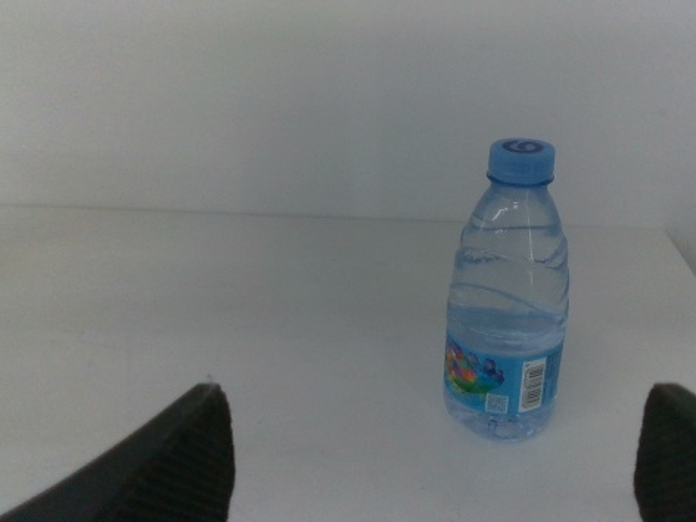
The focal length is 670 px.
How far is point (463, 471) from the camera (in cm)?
36.6
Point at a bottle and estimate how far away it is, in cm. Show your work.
Pixel: (507, 300)
Edges: (500, 438), (516, 139)
Size in the image = √((516 − 500)² + (438 − 139)²) = 299 px
Actual size ≈ 16.5 cm
Distance from the camera = focal length × actual size ÷ size in the image = 670 × 16.5 ÷ 299 = 37.0 cm
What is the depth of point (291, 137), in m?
0.62
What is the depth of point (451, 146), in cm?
61.6
